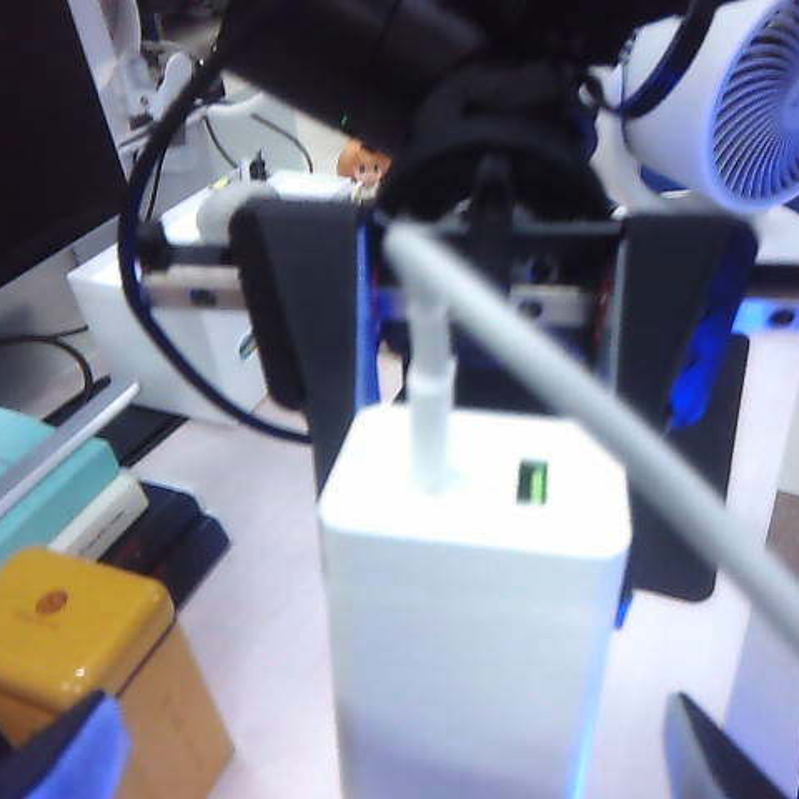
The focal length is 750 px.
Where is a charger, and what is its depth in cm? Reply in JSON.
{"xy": [475, 616], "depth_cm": 10.0}
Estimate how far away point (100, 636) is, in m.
0.304
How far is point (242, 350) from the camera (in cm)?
59.1
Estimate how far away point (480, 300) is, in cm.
8.3
